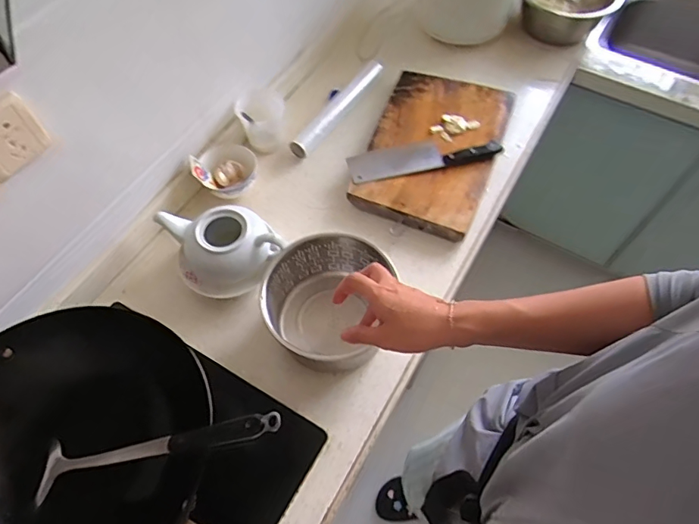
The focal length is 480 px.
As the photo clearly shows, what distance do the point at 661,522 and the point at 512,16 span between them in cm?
120.2

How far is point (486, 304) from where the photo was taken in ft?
1.523

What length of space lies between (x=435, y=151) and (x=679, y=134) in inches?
24.72

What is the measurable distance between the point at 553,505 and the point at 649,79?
1.228m

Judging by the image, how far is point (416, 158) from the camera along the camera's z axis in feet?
3.203

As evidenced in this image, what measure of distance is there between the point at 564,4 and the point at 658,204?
614 mm

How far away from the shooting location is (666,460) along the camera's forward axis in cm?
23.2

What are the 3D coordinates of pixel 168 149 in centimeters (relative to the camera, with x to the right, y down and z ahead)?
(-36.9, -22.9, 98.2)

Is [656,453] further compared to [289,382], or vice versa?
[289,382]

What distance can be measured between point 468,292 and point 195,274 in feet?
3.656

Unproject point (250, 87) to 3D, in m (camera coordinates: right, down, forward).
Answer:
(-0.190, -0.335, 0.926)

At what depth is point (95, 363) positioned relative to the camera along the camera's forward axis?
0.609 meters

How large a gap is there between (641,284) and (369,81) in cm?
81.9

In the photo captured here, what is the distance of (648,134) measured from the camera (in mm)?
1186

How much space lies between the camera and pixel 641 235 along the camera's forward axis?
1501 millimetres

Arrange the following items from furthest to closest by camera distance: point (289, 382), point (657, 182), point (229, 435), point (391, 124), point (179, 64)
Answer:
point (657, 182)
point (391, 124)
point (179, 64)
point (289, 382)
point (229, 435)

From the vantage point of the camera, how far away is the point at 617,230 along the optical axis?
5.032 feet

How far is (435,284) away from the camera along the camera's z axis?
2.867 feet

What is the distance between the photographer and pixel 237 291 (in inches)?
32.30

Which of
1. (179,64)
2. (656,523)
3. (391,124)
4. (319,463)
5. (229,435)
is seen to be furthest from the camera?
(391,124)

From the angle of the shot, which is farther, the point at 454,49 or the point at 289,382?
the point at 454,49

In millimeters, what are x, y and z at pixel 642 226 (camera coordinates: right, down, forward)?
(896, -110, 1474)

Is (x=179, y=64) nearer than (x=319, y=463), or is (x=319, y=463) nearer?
(x=319, y=463)
